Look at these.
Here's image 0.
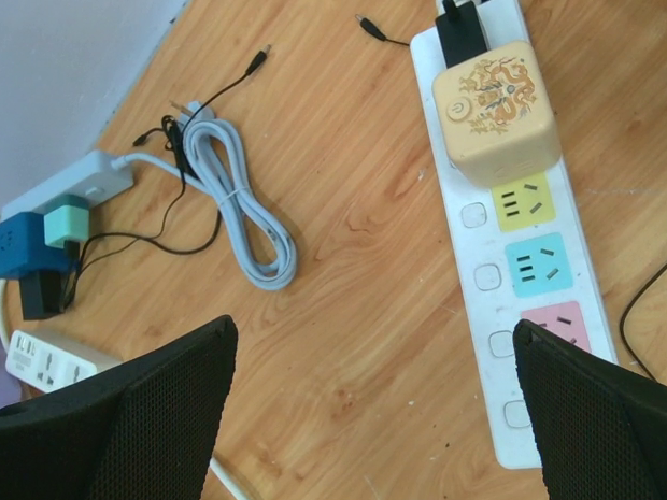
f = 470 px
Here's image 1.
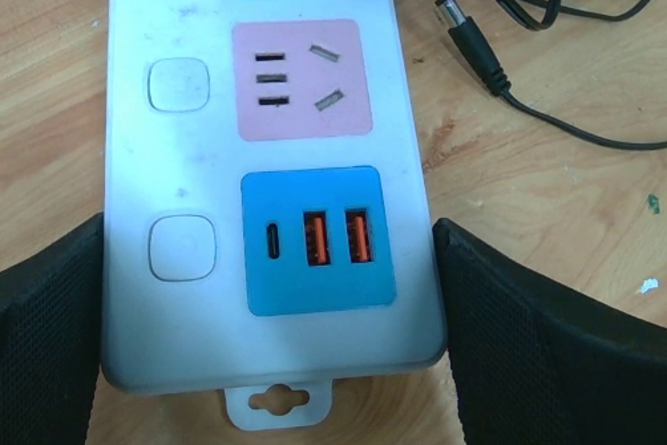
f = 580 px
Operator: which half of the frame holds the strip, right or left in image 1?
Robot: Left
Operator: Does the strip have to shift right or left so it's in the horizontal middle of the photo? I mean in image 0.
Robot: Left
